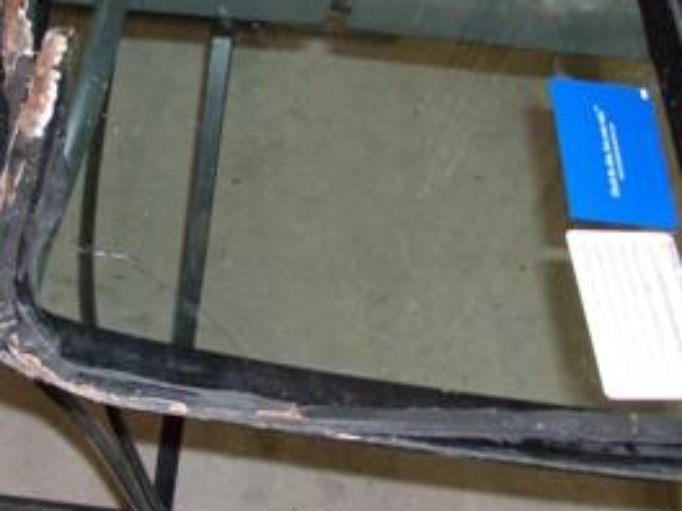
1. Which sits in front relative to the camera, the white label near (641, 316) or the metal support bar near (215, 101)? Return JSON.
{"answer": "white label"}
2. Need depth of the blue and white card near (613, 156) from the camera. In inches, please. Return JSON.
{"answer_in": 39.9}
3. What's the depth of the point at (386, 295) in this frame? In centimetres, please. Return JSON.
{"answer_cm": 113.4}
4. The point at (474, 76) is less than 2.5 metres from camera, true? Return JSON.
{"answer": true}
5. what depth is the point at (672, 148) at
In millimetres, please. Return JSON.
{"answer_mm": 1004}
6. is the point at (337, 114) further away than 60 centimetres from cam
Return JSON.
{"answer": true}
